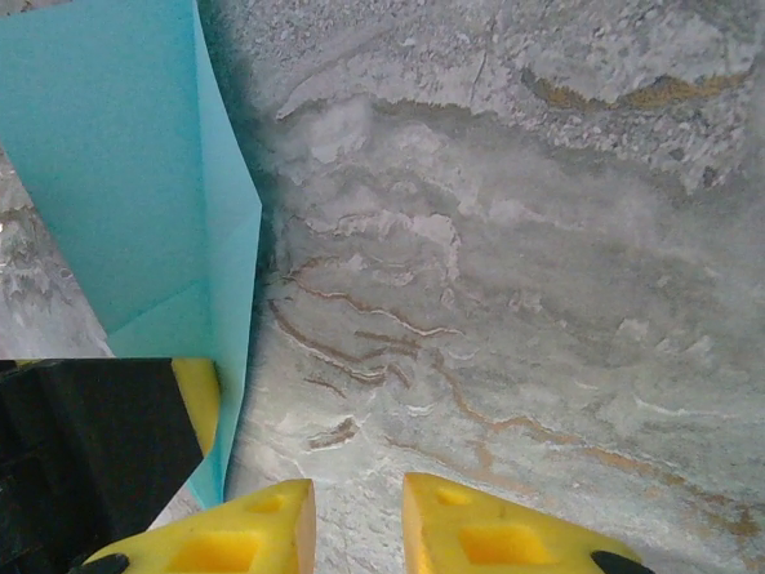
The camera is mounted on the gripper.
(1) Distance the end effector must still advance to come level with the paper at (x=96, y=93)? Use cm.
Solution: 12 cm
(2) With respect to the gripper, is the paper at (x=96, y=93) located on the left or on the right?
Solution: left
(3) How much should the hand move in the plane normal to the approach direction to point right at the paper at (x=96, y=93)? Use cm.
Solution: left by 9 cm / up by 7 cm
